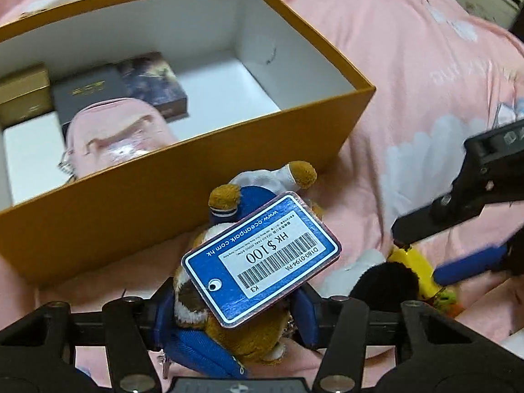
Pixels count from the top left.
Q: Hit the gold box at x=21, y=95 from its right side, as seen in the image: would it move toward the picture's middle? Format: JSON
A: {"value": "no"}
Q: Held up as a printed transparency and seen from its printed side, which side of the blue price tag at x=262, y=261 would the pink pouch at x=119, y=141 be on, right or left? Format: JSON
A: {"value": "left"}
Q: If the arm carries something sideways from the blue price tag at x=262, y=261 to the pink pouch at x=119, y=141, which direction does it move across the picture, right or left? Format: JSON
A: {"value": "left"}
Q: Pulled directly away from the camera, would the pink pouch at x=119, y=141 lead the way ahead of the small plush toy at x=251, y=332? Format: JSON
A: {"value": "yes"}
